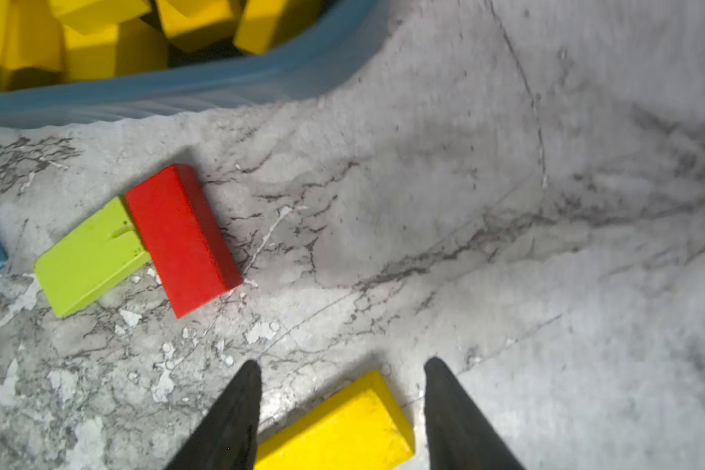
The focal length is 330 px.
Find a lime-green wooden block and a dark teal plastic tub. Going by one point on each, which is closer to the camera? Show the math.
Lime-green wooden block: at (97, 256), depth ≈ 15.8 cm
Dark teal plastic tub: at (203, 87), depth ≈ 9.3 cm
Depths: 9.3 < 15.8
Closer to the camera: dark teal plastic tub
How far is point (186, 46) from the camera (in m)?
0.142
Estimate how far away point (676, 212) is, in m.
0.127
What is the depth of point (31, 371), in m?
0.183
